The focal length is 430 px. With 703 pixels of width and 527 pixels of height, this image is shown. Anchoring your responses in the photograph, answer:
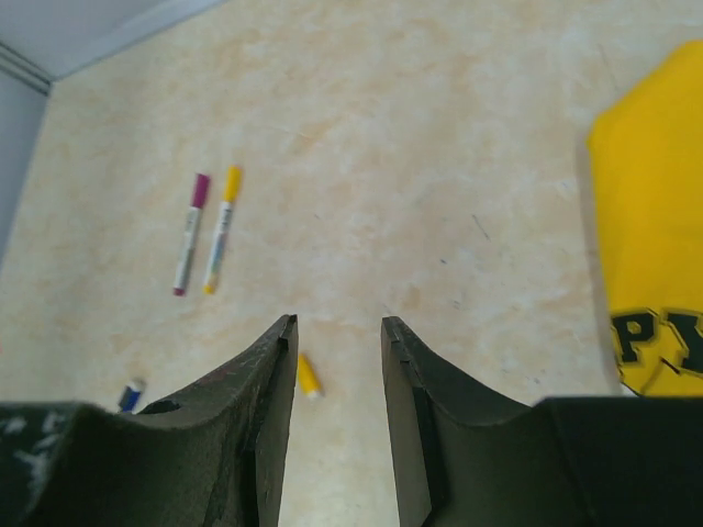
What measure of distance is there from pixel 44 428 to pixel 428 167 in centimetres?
36.1

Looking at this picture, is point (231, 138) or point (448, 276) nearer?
point (448, 276)

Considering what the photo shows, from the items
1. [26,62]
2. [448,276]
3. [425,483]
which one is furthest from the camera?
[26,62]

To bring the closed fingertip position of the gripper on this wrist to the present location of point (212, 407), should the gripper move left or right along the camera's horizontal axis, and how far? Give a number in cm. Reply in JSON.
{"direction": "left", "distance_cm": 2.0}

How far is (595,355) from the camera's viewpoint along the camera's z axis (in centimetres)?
27.4

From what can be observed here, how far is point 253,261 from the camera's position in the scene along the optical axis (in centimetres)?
43.0

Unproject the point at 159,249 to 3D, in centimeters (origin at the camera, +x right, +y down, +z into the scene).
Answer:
(-22.4, -2.0, 50.1)

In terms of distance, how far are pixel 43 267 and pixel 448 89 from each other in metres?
0.596

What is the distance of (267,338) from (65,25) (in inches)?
32.57

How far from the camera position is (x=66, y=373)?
519mm

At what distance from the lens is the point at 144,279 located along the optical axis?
1.638 feet

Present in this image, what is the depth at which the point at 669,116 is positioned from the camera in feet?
0.817

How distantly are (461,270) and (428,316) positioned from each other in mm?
44

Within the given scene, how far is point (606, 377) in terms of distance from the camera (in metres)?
0.269

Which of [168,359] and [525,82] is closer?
[525,82]

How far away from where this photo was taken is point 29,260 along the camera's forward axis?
0.631m

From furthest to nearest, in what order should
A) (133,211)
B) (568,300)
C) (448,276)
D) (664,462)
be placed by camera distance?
(133,211) → (448,276) → (568,300) → (664,462)

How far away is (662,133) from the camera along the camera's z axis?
24.9cm

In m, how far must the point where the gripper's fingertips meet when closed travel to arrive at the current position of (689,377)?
0.184

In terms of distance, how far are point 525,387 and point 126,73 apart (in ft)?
2.286

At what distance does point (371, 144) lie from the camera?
0.402m

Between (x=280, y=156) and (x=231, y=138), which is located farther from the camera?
(x=231, y=138)

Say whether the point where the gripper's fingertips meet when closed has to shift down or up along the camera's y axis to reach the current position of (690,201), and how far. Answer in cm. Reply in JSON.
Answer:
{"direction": "up", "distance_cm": 5.6}

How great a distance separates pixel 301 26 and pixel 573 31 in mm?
295

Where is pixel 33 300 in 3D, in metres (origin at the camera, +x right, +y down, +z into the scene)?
(-0.446, 0.047, 0.597)

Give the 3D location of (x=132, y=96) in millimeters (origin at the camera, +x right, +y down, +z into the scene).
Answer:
(-321, -251, 626)

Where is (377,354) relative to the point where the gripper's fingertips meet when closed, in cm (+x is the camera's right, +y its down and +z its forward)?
(2.4, 4.9, 19.5)
